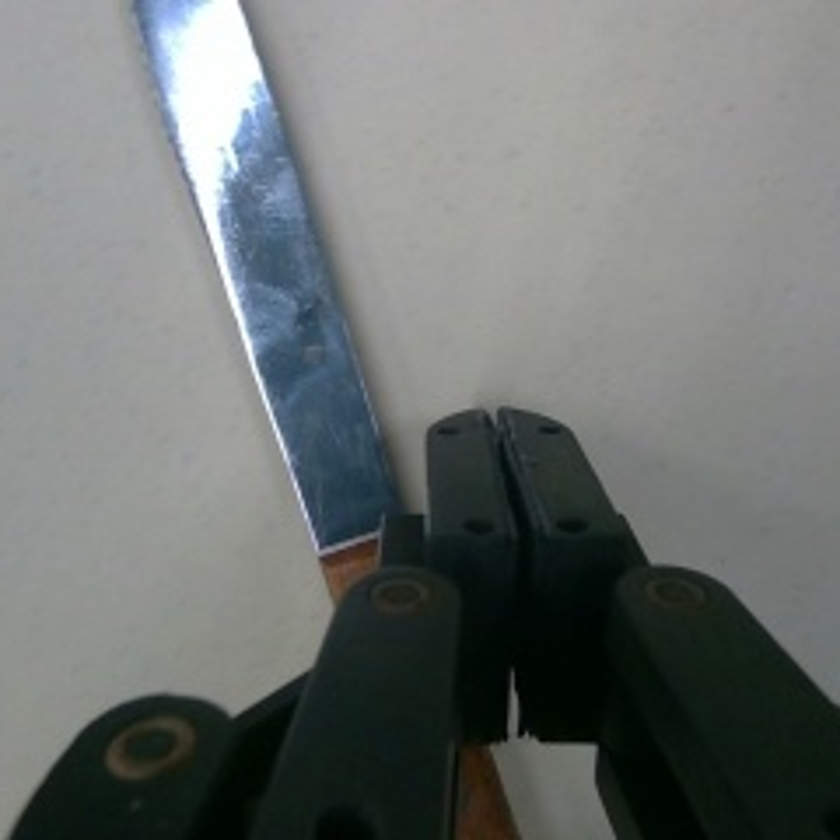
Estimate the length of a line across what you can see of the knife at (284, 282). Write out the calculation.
True size: about 1.6 cm
Endpoints: (232, 301), (328, 267)
Apparent size = sqrt((328 - 232)^2 + (301 - 267)^2) = 102 px
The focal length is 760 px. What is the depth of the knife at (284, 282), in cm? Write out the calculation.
Distance from the camera = focal length * true size / apparent size = 760 * 1.6 / 102 = 11.9 cm
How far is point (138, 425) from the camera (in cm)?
12.1
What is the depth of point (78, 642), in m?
0.124
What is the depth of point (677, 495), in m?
0.124
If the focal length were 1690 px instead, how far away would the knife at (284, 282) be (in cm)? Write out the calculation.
Distance from the camera = focal length * true size / apparent size = 1690 * 1.6 / 102 = 26.5 cm
